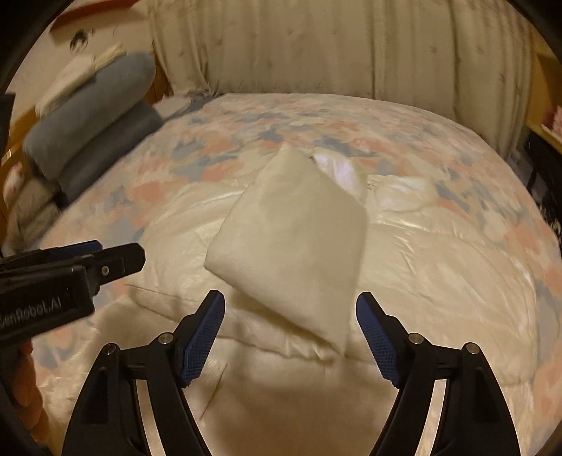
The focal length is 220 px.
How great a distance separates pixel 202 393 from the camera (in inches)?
6.47

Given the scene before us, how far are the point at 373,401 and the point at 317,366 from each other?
0.07 metres

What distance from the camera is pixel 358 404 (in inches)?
6.14

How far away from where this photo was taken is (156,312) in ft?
0.72

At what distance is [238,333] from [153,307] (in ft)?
0.38

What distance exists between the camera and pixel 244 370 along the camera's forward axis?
7.25 inches

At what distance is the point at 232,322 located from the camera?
20.7cm

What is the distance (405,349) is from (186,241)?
0.908ft

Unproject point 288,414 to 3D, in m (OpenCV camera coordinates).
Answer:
(0.003, 0.170, 0.154)

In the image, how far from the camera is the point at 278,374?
182 mm

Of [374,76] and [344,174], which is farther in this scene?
[374,76]

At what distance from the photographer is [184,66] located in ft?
4.19

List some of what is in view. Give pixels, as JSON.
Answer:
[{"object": "cream curtain", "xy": [334, 46]}]

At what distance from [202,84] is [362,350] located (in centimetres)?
202.4

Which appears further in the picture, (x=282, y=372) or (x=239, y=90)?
(x=239, y=90)

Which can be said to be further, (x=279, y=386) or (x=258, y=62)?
(x=258, y=62)

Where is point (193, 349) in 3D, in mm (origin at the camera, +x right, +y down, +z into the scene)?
(-37, 45, 72)

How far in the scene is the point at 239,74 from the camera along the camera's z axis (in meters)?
1.26
